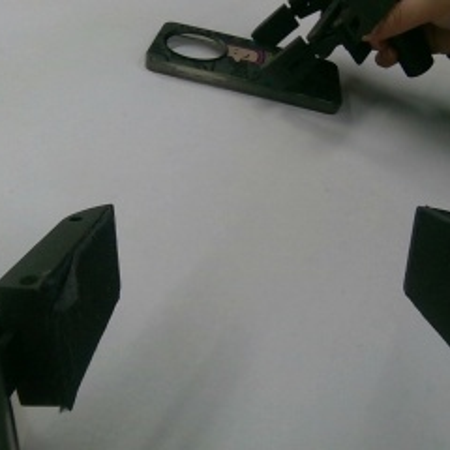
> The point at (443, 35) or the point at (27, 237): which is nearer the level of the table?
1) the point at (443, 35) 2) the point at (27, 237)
2
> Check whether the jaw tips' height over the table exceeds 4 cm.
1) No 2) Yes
2
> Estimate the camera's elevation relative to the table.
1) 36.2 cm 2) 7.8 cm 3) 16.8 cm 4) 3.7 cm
3
